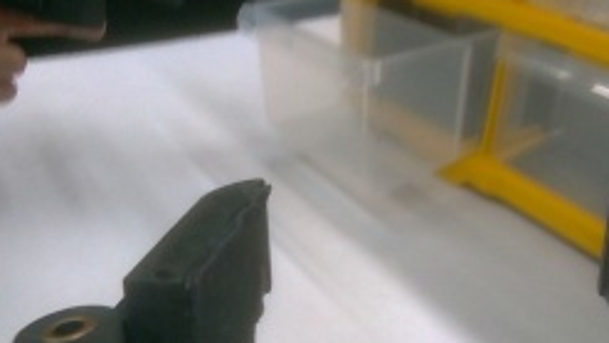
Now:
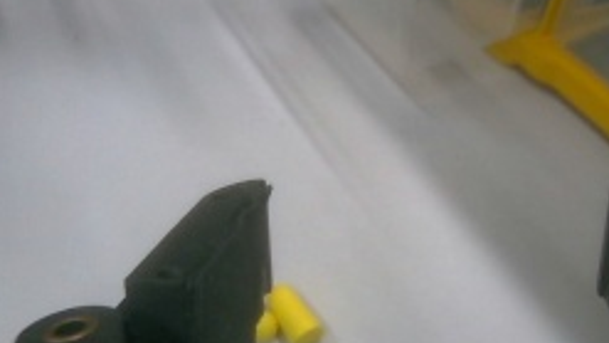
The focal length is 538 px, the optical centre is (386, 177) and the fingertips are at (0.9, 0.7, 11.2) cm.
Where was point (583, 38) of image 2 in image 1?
[518, 154]
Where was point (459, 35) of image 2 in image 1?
[412, 164]
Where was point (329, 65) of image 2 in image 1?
[303, 200]
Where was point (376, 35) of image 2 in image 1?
[342, 170]
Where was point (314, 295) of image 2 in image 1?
out of view
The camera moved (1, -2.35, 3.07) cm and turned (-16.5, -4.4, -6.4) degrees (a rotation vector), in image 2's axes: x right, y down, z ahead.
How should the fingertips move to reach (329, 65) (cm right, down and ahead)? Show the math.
In image 1: (303, 200)
Lens distortion: small
With the camera's turn undone = (303, 200) rotated by (16.5, 4.4, 6.4) degrees = (350, 36)
Parallax in y = 36 - 65 = -29 px
Pixels from centre = 36 - 177 = -141 px
Depth = (focal length * move down - pixels from centre * move ahead) / parallax = (538 * (-2.35) - (-141) * 3.07) / (-29) = (-1264.3 - (-432.87)) / (-29) = -831.43 / (-29) = 28.7 cm
Right of the camera = (x - centre x) * depth / focal length = (329 - 386) * 28.7 / 538 = -3.0 cm
Down from the camera = (y - centre y) * depth / focal length = (65 - 177) * 28.7 / 538 = -6.0 cm
Offset = (right, down, depth) - fingertips = (-3.0, -6.0, 28.7) - (0.9, 0.7, 11.2) = (-3.9, -6.7, 17.5) cm
Is that point where the fingertips would close? no
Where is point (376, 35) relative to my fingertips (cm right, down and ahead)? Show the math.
In image 1: (342, 170)
Lens distortion: small
With the camera's turn undone = (342, 170) rotated by (16.5, 4.4, 6.4) degrees = (393, 8)
Parallax in y = 8 - 35 = -27 px
Pixels from centre = 8 - 177 = -169 px
Depth = (focal length * move down - pixels from centre * move ahead) / parallax = (538 * (-2.35) - (-169) * 3.07) / (-27) = (-1264.3 - (-518.83)) / (-27) = -745.47 / (-27) = 27.6 cm
Right of the camera = (x - centre x) * depth / focal length = (376 - 386) * 27.6 / 538 = -0.5 cm
Down from the camera = (y - centre y) * depth / focal length = (35 - 177) * 27.6 / 538 = -7.3 cm
Offset = (right, down, depth) - fingertips = (-0.5, -7.3, 27.6) - (0.9, 0.7, 11.2) = (-1.4, -8.0, 16.4) cm
Is that point where the fingertips would close? no
